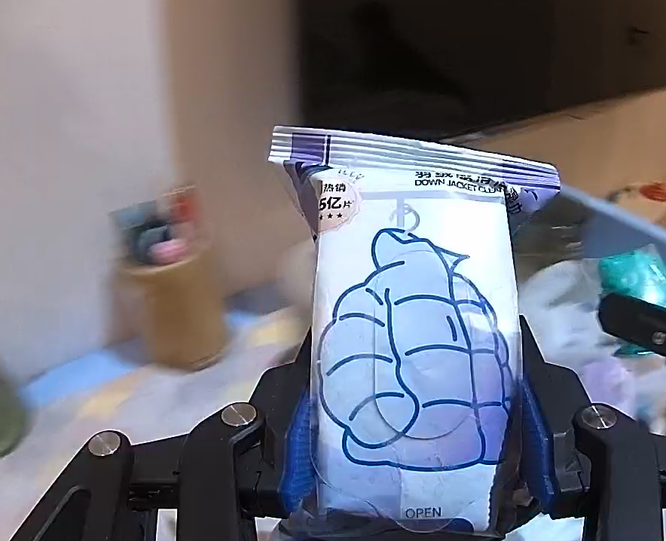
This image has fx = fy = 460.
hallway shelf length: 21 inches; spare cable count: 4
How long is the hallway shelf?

The hallway shelf is 21 inches long.

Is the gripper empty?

No, it is holding a packet of wipes.

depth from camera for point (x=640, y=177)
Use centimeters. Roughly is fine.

106 centimeters.

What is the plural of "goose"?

The plural of "goose" is "geese".

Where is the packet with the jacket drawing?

between the gripper's jaws

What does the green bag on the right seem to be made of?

It seems to be made of thin plastic.

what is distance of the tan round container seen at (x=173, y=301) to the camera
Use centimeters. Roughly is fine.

38 centimeters.

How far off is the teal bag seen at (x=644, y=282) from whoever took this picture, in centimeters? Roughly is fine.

16 centimeters.

